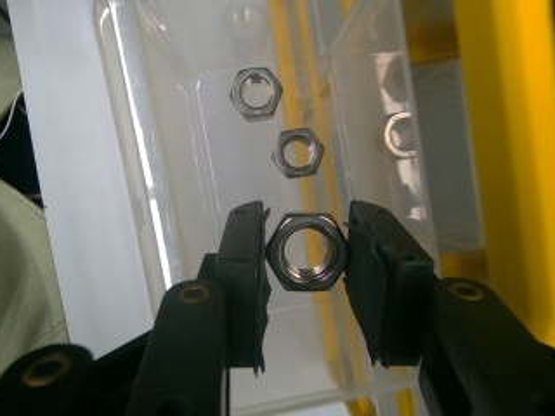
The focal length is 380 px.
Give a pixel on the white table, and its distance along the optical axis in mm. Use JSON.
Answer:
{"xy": [54, 130], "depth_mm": 370}

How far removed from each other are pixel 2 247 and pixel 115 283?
0.13m

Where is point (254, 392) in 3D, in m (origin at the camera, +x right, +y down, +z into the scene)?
(-0.025, 0.196, 0.397)

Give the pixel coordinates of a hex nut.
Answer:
(306,252)

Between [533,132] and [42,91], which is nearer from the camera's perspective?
[533,132]

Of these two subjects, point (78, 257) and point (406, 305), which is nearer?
point (406, 305)

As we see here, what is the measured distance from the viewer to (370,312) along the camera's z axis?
3.32 inches

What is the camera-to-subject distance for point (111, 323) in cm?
38.3

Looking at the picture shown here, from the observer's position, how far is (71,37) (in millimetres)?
368

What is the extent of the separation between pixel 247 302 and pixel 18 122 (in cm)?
43.5

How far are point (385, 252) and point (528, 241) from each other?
0.121ft

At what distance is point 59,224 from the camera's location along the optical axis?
0.37m

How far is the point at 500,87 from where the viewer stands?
8.5cm

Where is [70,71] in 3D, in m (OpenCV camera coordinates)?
(-0.206, -0.135, 0.369)

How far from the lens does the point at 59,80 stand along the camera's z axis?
1.210 ft

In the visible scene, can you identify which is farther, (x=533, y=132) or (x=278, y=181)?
(x=278, y=181)

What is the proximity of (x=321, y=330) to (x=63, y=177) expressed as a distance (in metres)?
0.31

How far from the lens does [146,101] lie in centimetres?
37.6

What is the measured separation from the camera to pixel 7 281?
39.7 cm
